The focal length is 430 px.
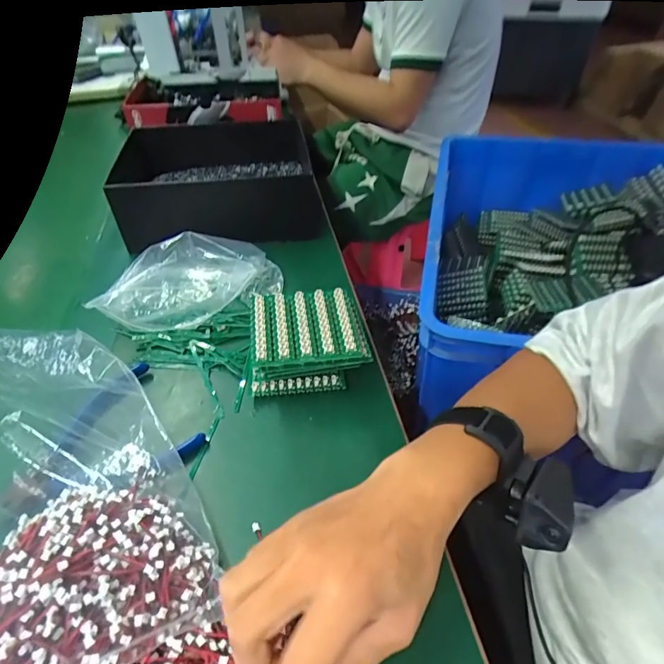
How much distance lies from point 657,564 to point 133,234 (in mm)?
576

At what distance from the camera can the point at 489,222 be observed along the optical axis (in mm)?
932

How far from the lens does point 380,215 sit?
1073 mm

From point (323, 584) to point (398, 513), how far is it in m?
0.053

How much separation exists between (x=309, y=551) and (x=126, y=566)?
0.110 m

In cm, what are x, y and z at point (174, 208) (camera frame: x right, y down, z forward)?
(-18.6, -14.5, 50.0)

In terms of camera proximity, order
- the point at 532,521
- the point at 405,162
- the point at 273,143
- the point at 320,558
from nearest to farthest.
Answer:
the point at 320,558
the point at 532,521
the point at 273,143
the point at 405,162

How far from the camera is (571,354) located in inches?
12.84

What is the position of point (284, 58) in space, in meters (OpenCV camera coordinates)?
(-0.105, -0.599, 0.933)

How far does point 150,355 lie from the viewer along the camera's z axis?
0.403 m

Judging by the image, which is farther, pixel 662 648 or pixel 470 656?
pixel 662 648

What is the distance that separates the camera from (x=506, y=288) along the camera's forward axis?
739mm

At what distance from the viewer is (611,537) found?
0.314 meters

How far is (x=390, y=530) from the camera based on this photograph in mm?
217

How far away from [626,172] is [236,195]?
814 millimetres

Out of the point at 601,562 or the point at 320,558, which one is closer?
the point at 320,558

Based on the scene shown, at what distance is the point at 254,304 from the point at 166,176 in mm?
347

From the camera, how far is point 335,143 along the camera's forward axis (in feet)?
4.086

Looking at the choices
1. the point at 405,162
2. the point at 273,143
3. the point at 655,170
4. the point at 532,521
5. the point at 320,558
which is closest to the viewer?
the point at 320,558

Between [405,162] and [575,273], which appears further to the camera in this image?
[405,162]

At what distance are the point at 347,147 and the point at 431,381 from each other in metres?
0.800

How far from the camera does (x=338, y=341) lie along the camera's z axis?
35.1 centimetres

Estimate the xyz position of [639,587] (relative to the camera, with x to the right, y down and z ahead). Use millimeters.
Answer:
(223, 185, 308)
